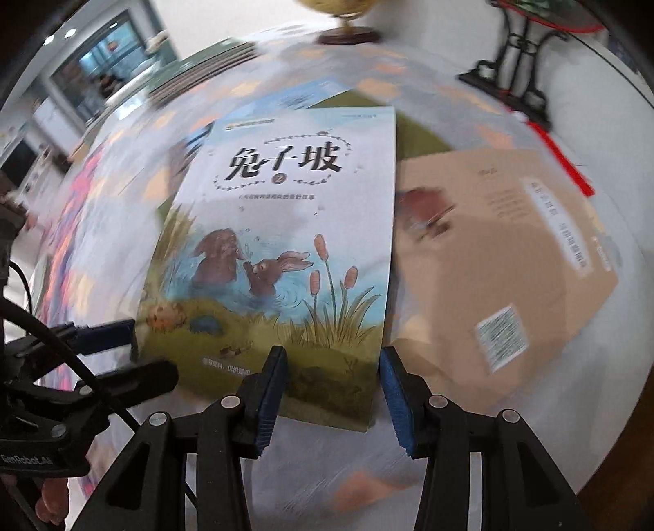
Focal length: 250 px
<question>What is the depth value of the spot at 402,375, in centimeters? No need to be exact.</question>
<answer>Roughly 9cm</answer>
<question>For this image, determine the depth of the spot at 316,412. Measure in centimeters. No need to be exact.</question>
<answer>Roughly 11cm</answer>
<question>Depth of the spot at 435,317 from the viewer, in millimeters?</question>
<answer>Roughly 118mm</answer>
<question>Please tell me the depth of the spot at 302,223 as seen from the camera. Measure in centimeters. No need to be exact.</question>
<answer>Roughly 14cm</answer>
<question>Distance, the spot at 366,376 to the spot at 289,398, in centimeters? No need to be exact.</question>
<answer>Roughly 4cm</answer>
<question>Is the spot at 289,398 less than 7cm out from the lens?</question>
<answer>No</answer>
